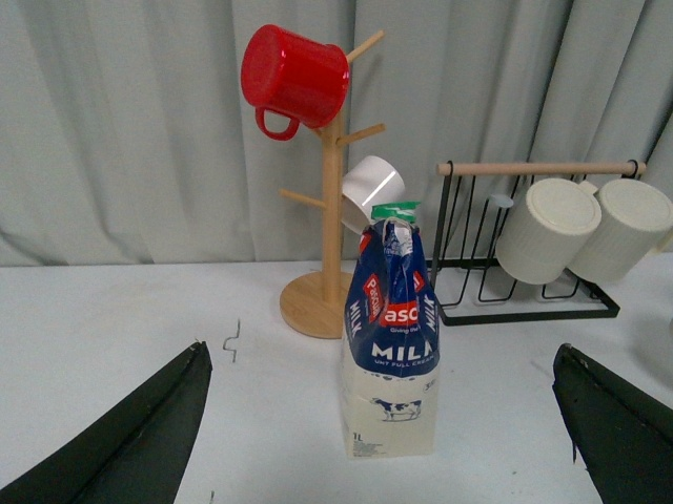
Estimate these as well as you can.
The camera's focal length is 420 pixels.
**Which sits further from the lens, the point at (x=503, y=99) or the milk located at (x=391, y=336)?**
point at (x=503, y=99)

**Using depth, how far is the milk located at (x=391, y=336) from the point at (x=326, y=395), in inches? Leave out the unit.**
6.5

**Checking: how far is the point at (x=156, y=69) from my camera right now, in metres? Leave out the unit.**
0.432

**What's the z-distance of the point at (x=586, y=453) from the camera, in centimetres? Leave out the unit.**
8.8

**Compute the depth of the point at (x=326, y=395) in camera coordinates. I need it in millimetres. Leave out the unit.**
407

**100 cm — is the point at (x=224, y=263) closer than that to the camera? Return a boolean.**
true

